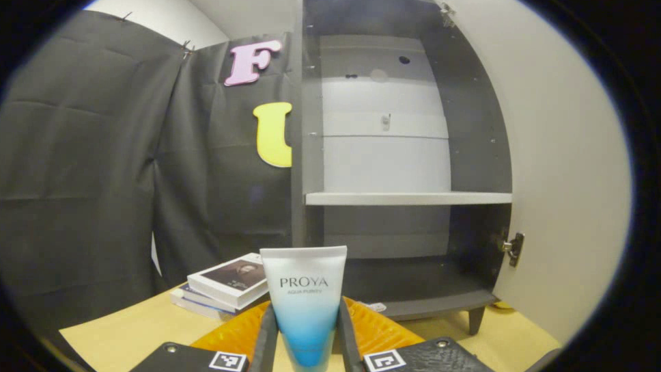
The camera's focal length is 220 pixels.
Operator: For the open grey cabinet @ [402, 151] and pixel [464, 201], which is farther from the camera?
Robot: the open grey cabinet @ [402, 151]
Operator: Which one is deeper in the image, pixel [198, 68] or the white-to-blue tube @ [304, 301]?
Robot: pixel [198, 68]
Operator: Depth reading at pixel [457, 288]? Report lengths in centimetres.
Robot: about 34.6 cm
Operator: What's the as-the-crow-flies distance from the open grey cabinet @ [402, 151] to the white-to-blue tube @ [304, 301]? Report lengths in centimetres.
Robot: about 56.5 cm
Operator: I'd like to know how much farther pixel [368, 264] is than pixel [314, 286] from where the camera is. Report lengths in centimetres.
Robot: about 41.2 cm
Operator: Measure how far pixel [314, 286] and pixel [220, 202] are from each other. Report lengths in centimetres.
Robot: about 89.6 cm
